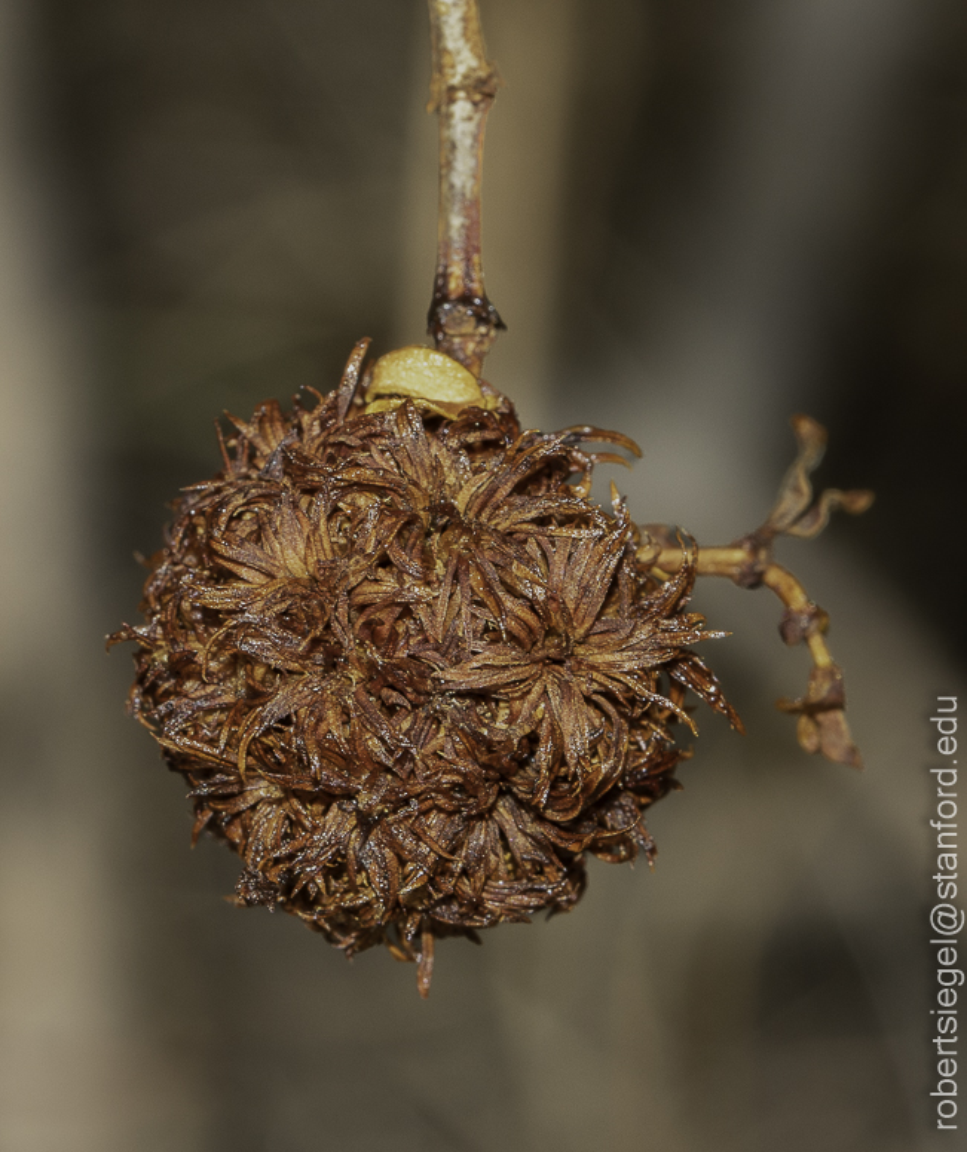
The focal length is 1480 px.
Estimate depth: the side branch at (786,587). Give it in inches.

approximately 2.0 inches

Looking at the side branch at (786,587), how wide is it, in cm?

approximately 0.8 centimetres

